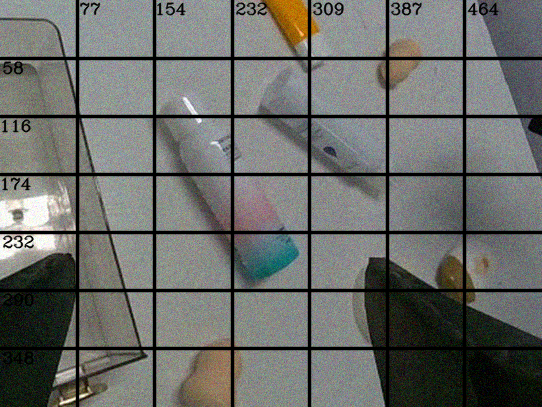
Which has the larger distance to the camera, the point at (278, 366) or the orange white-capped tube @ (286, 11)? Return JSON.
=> {"value": "orange white-capped tube @ (286, 11)"}
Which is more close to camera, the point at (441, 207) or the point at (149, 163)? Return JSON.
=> {"value": "point at (149, 163)"}
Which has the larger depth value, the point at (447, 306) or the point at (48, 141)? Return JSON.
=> {"value": "point at (48, 141)"}
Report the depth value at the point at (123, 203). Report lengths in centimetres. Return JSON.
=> {"value_cm": 39.7}
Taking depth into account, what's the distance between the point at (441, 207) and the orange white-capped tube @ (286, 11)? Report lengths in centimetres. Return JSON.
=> {"value_cm": 28.2}
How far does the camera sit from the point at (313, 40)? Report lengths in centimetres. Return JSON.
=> {"value_cm": 54.1}
